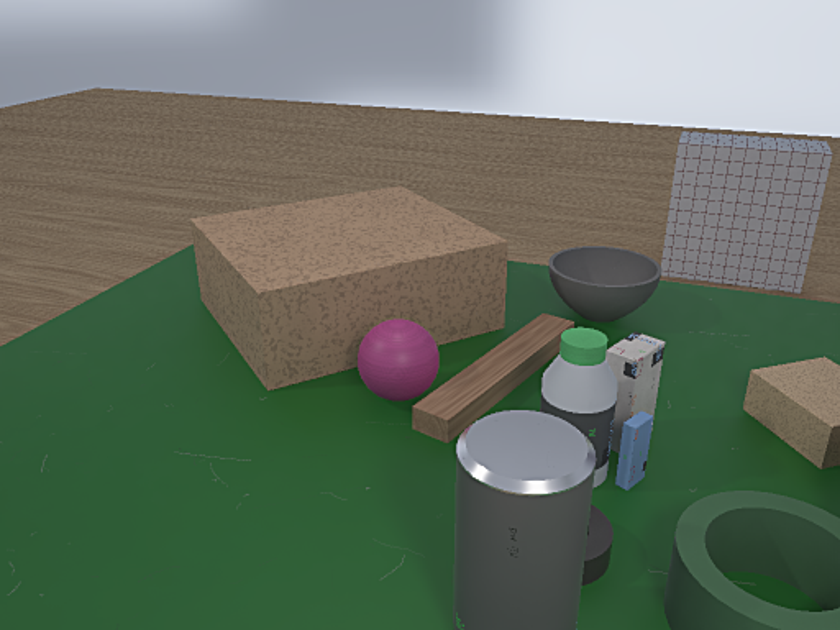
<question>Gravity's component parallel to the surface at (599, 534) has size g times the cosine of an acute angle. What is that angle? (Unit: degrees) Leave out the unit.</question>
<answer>90</answer>
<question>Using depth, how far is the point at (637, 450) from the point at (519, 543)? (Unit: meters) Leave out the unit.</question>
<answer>0.193</answer>
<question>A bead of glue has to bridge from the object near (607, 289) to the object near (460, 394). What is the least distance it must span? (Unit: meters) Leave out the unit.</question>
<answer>0.024</answer>
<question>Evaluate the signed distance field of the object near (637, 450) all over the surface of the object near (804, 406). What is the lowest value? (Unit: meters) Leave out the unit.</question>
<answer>0.124</answer>
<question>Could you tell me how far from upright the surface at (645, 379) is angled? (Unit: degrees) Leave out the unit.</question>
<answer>0</answer>
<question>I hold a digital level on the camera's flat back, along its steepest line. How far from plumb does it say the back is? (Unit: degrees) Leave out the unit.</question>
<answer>25</answer>
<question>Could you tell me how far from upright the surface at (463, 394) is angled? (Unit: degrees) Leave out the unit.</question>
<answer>89</answer>
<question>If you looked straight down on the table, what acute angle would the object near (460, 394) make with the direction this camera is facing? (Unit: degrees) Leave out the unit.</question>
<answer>37</answer>
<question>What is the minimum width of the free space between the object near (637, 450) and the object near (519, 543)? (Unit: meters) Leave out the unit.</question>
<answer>0.115</answer>
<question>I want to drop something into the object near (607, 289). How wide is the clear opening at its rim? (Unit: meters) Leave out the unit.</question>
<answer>0.101</answer>
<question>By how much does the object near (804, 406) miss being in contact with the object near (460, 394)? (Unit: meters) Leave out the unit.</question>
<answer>0.164</answer>
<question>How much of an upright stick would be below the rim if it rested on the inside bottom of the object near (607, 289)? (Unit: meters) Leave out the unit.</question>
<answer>0.050</answer>
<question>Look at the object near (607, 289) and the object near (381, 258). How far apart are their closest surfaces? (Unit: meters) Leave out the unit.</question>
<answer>0.050</answer>
